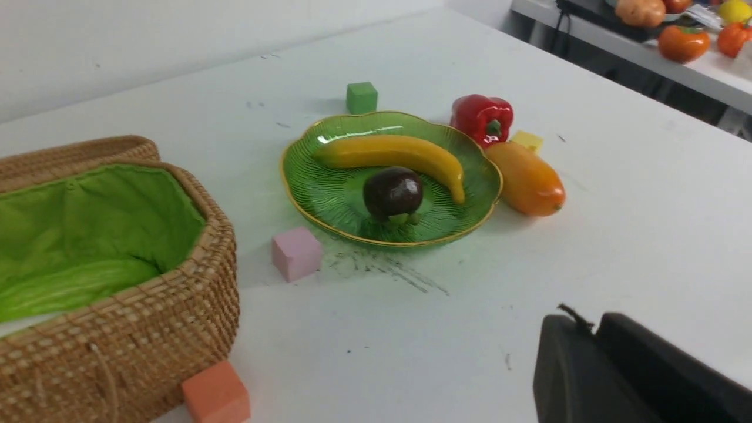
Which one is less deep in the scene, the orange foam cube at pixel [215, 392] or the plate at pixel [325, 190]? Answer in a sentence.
Of the plate at pixel [325, 190] and the orange foam cube at pixel [215, 392], the one nearer the lens is the orange foam cube.
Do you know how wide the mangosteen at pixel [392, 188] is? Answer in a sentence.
The width of the mangosteen at pixel [392, 188] is 6.1 centimetres.
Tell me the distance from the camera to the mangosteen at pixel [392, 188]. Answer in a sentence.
Along the camera's viewing axis, the mangosteen at pixel [392, 188] is 53.3 centimetres out.
